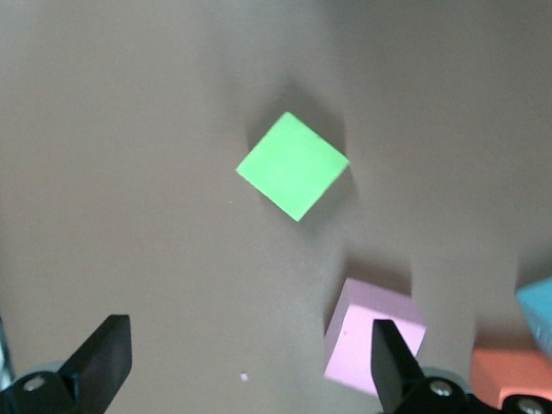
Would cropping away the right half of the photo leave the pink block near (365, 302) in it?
no

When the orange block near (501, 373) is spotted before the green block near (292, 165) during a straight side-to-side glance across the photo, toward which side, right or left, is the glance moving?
left

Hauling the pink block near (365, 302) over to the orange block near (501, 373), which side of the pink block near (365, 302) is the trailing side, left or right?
left

